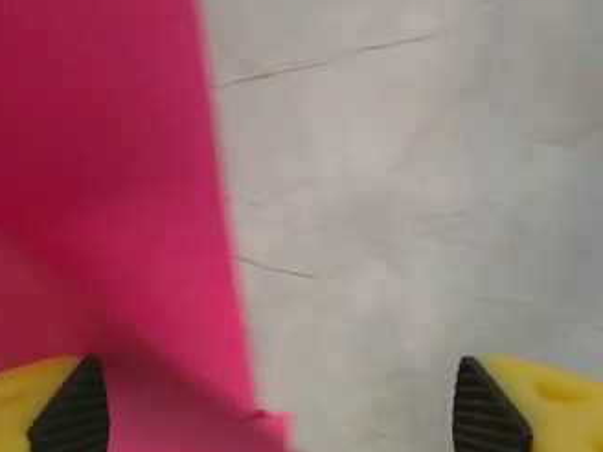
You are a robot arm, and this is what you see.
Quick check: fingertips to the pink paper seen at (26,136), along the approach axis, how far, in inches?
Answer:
1.8in
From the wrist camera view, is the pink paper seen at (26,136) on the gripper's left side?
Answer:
yes
